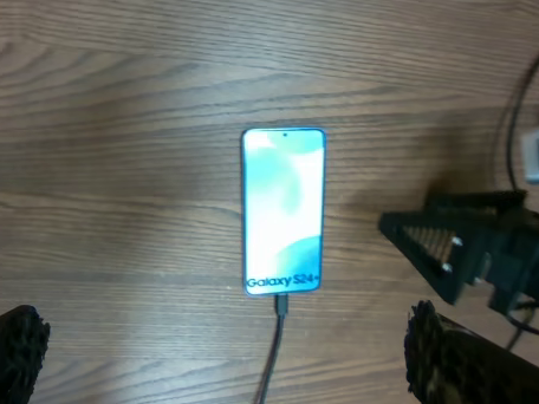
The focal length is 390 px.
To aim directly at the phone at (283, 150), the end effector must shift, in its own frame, down.
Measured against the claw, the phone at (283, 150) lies right.
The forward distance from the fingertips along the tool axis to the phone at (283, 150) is 253 millimeters.
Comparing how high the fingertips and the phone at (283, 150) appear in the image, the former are lower.
